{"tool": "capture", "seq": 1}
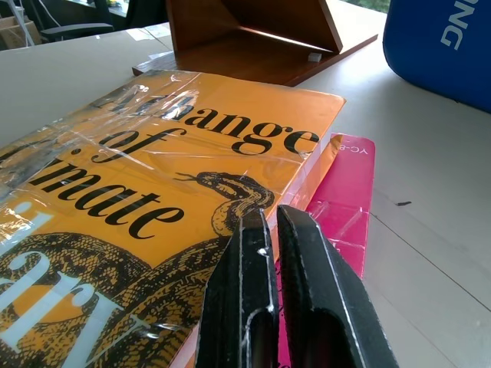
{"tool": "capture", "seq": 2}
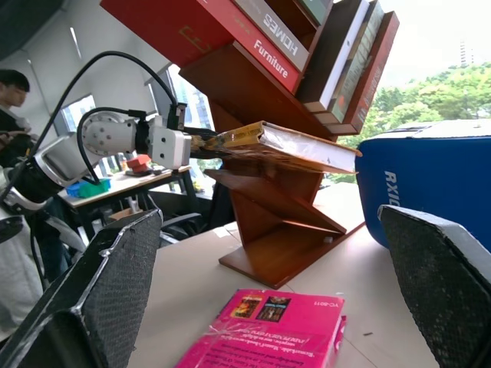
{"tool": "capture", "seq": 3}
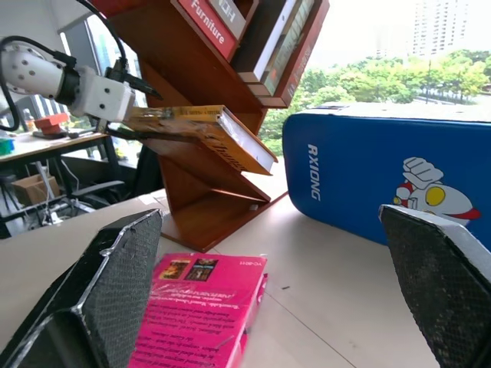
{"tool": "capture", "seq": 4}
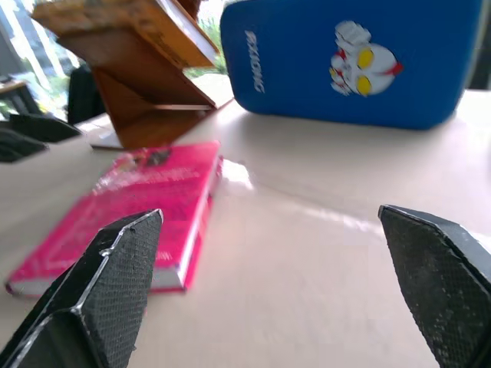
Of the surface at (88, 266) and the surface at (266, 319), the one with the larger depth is the surface at (266, 319).
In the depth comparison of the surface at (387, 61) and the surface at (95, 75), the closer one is the surface at (387, 61).
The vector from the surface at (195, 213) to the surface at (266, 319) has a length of 114 millimetres.
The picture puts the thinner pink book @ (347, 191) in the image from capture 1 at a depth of 166 millimetres.
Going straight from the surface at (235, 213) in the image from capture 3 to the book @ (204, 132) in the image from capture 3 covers 232 millimetres.
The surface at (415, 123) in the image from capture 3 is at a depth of 331 millimetres.
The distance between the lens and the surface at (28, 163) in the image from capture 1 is 159 millimetres.
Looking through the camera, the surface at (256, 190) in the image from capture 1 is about 123 millimetres away.
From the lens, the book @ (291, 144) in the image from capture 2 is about 321 millimetres away.
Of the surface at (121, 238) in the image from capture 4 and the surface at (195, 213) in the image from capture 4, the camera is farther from the surface at (195, 213) in the image from capture 4.
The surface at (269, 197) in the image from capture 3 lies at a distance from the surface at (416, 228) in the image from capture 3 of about 510 millimetres.
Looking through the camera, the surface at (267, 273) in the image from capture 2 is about 494 millimetres away.
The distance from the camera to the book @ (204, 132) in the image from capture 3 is 387 millimetres.
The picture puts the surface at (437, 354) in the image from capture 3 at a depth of 71 millimetres.
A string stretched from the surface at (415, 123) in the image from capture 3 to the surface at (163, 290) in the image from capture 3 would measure 349 millimetres.
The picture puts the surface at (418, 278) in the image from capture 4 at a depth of 79 millimetres.
